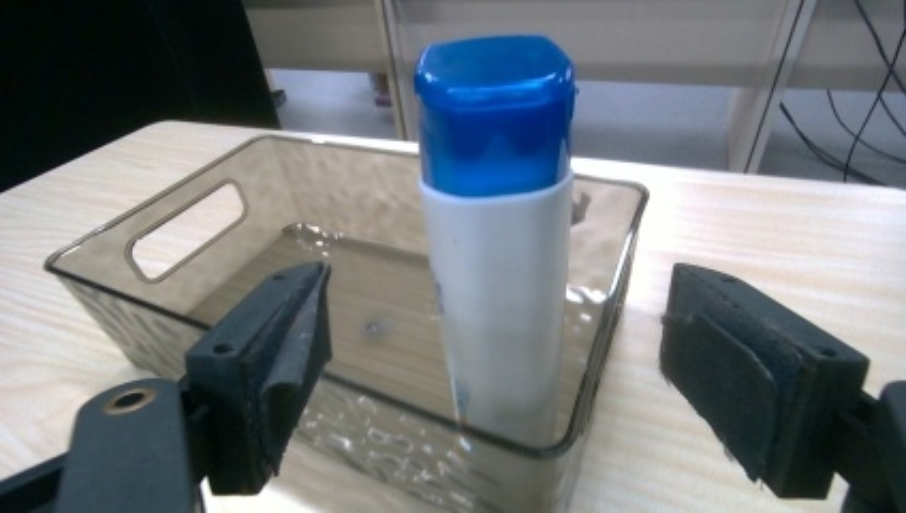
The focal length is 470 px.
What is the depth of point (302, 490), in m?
0.204
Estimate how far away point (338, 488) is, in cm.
20.4
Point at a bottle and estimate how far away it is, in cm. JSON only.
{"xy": [494, 86], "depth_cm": 8.6}
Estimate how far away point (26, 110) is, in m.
0.901
